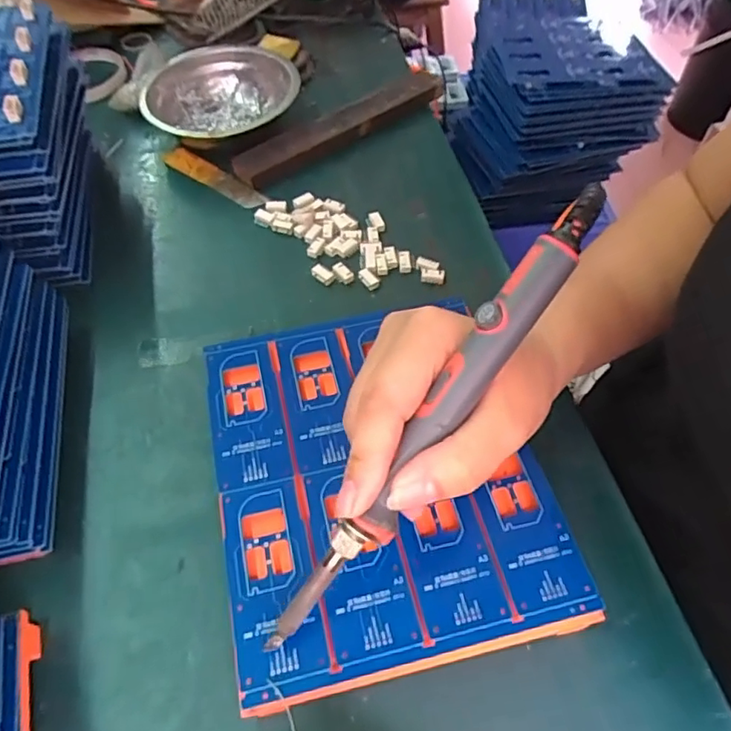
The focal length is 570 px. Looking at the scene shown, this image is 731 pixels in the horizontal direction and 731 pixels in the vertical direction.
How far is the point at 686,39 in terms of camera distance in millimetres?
2263

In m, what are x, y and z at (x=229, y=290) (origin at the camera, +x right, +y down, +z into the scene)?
(-0.094, -0.051, 0.394)

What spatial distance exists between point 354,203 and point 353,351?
0.151 metres

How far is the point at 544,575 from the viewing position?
0.855 ft

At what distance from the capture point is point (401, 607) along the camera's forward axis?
0.829 ft

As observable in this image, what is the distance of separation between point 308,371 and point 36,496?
0.493 ft

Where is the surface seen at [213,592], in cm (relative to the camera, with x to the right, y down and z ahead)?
(-7.6, 11.3, 28.5)

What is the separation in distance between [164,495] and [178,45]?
0.498m

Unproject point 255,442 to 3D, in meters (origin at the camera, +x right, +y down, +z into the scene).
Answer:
(-0.058, 0.040, 0.300)

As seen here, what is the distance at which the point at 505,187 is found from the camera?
80.0 cm

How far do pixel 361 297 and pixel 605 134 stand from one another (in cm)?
53.5

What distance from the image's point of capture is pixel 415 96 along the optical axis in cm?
50.2

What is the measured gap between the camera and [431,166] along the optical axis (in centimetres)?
45.9

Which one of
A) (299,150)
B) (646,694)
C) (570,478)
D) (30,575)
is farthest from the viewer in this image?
(299,150)

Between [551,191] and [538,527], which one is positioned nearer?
[538,527]

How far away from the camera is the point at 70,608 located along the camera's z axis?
0.276 meters

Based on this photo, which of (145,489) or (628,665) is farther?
(145,489)

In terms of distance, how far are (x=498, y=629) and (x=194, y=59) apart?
0.502 m

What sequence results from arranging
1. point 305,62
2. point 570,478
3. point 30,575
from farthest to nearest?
point 305,62 → point 570,478 → point 30,575

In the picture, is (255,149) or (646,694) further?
(255,149)

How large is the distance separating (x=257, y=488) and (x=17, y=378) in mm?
141

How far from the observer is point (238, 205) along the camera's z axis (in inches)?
17.52

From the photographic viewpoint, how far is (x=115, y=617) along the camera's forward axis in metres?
0.274
